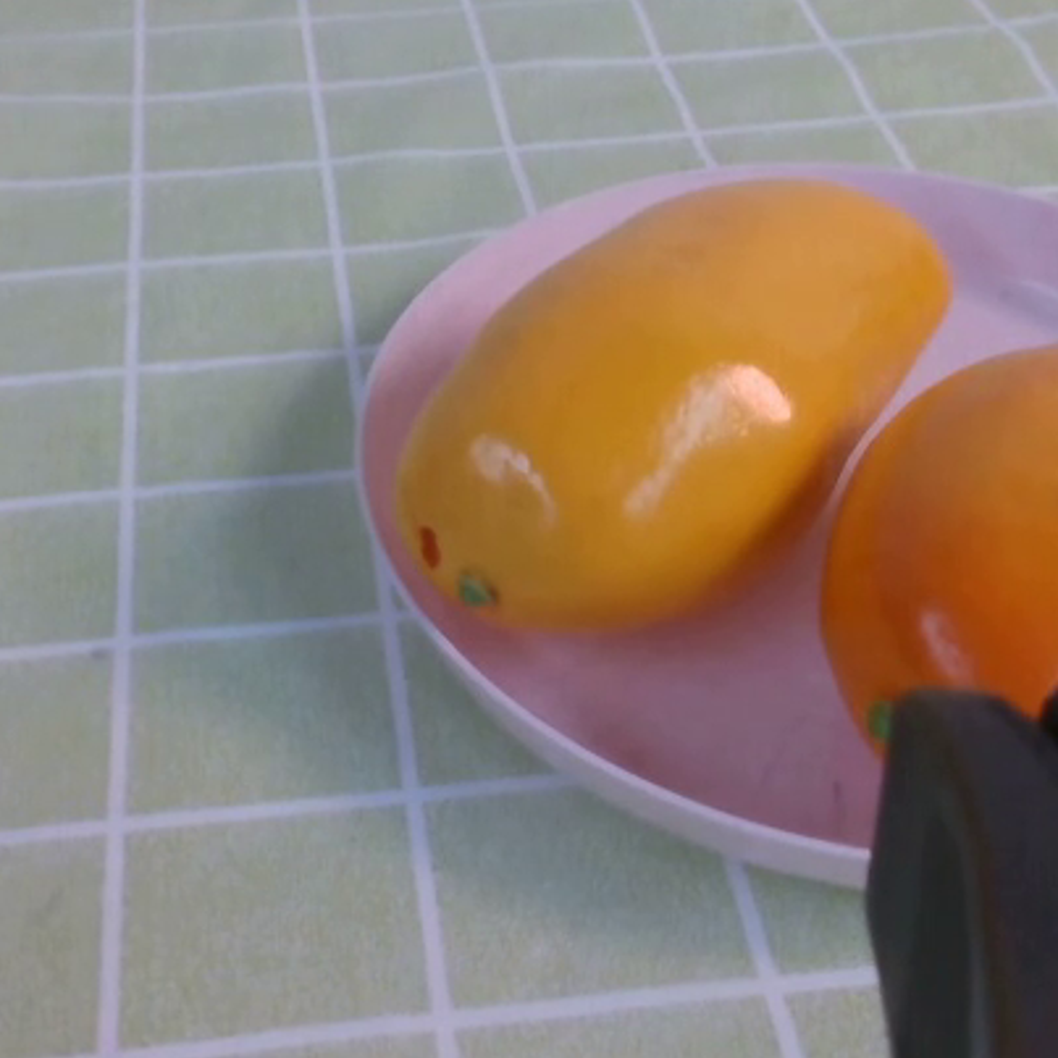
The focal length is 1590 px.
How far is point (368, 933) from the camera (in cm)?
24.1
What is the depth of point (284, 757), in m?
0.27
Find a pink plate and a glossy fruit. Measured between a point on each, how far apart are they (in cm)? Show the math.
Pink plate: at (707, 723), depth ≈ 26.6 cm
Glossy fruit: at (626, 442), depth ≈ 24.6 cm
Difference across the image ≈ 4.9 cm
Depth difference = 26.6 - 24.6 = 2.0 cm
Straight-line distance = √(difference across the image² + depth difference²) = √(4.9² + 2.0²) = 5.3 cm
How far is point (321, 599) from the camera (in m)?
0.29
